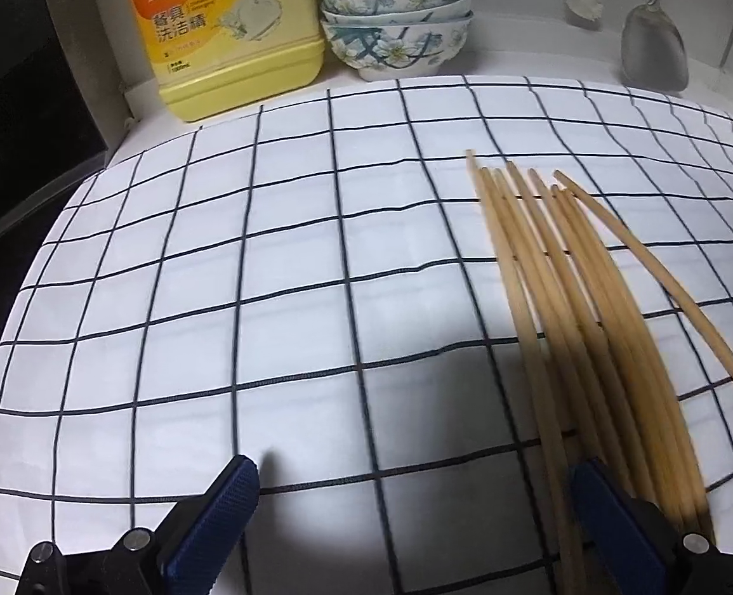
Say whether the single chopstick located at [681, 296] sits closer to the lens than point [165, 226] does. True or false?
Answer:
True.
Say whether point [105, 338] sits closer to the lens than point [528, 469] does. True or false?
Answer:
False.
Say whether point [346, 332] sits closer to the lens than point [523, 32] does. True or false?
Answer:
True.
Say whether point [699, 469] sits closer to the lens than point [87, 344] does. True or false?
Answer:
True.
